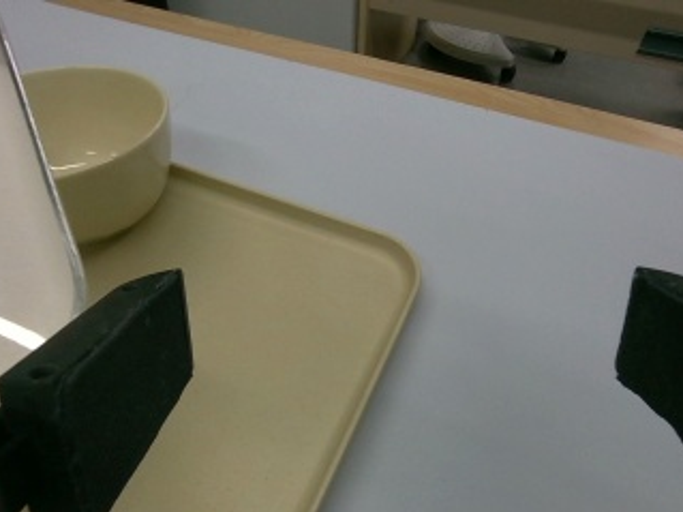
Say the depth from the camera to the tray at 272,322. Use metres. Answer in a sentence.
The estimated depth of the tray at 272,322 from the camera is 0.242 metres.
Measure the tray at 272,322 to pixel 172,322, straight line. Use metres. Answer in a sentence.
The vector from the tray at 272,322 to pixel 172,322 has a length of 0.158 metres.
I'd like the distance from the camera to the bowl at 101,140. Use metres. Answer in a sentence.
The distance between the lens and the bowl at 101,140 is 0.318 metres.
